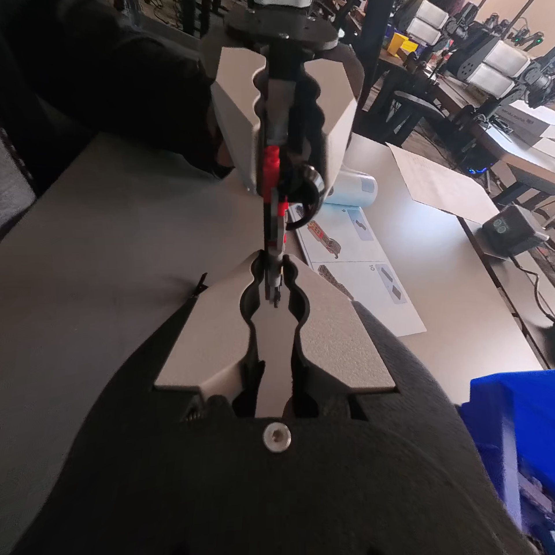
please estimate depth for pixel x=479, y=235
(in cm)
44.4 centimeters
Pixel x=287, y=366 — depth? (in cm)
19.5 centimeters
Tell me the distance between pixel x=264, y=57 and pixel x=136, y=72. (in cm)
16.1 centimeters
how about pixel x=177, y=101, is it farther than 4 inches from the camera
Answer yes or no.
Yes
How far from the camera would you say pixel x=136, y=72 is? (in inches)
8.7 inches
